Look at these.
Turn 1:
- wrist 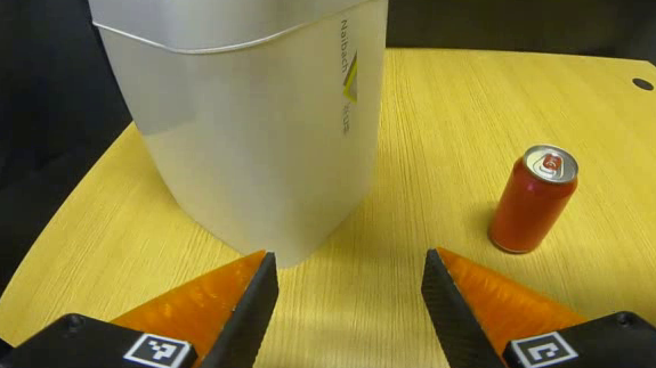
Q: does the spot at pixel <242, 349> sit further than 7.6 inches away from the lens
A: No.
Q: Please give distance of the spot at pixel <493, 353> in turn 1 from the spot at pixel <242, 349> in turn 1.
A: About 2.9 inches.
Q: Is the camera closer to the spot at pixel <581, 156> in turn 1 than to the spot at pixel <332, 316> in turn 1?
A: No.
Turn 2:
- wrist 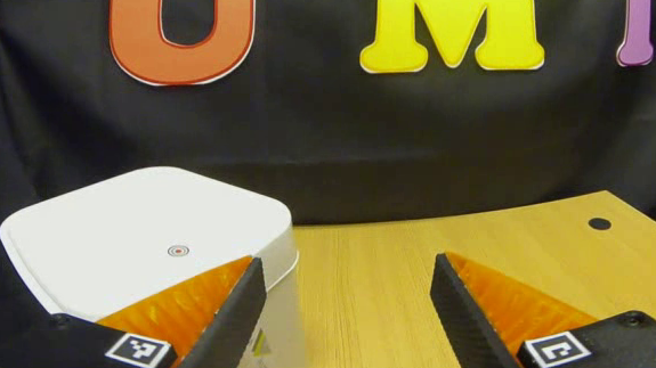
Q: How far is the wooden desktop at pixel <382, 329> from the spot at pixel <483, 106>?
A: About 16.0 inches.
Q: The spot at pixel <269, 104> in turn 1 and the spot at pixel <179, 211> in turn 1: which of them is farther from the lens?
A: The spot at pixel <179, 211> in turn 1.
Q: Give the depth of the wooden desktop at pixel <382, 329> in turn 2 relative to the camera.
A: About 18.4 inches.
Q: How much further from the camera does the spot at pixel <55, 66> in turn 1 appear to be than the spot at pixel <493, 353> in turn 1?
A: About 18.1 inches.
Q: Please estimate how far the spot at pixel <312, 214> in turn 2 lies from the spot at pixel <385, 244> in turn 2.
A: About 5.9 inches.
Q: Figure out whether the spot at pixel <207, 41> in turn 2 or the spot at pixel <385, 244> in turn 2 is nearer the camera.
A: The spot at pixel <207, 41> in turn 2.
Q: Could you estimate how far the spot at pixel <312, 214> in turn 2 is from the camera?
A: About 24.4 inches.
